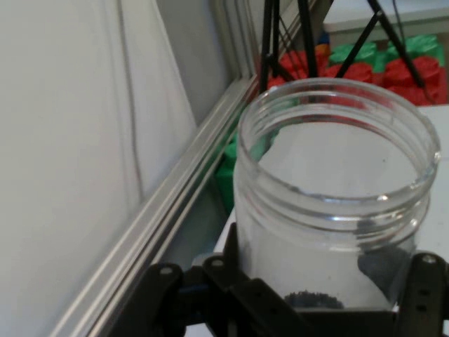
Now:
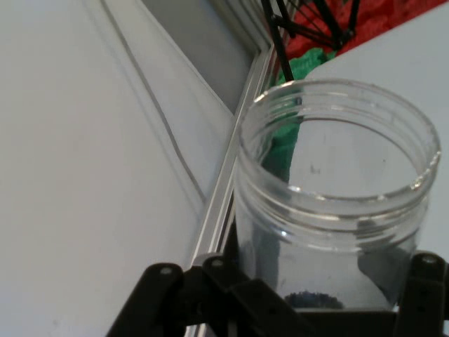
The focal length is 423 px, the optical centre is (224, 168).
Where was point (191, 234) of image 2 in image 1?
[118, 229]
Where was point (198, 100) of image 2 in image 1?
[170, 101]
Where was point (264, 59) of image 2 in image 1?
[242, 85]
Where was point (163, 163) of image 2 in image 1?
[116, 150]
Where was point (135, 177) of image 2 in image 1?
[84, 155]
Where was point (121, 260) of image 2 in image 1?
[40, 234]
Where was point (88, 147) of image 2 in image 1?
[49, 109]
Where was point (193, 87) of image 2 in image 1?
[169, 87]
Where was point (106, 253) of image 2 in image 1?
[27, 222]
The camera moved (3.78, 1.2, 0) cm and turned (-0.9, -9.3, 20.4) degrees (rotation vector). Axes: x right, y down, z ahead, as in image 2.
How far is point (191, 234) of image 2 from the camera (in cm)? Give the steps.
Match in image 1: (118, 229)
Lens distortion: small
Without the rotation = (118, 229) rotated by (0.9, 9.3, -20.4) degrees = (213, 241)
Disparity in x = 213 − 191 = 22 px
Pixels from centre = 213 − 224 = -11 px
Depth = (focal length × move right − pixels from centre × move ahead) / disparity = (423 × 3.78 − (-11) × 0) / 22 = (1598.94 − 0) / 22 = 1598.94 / 22 = 72.7 cm
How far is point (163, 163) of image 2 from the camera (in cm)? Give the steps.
Match in image 1: (116, 150)
Lens distortion: small
Without the rotation = (116, 150) rotated by (0.9, 9.3, -20.4) degrees = (185, 170)
Disparity in x = 185 − 163 = 22 px
Pixels from centre = 185 − 224 = -39 px
Depth = (focal length × move right − pixels from centre × move ahead) / disparity = (423 × 3.78 − (-39) × 0) / 22 = (1598.94 − 0) / 22 = 1598.94 / 22 = 72.7 cm
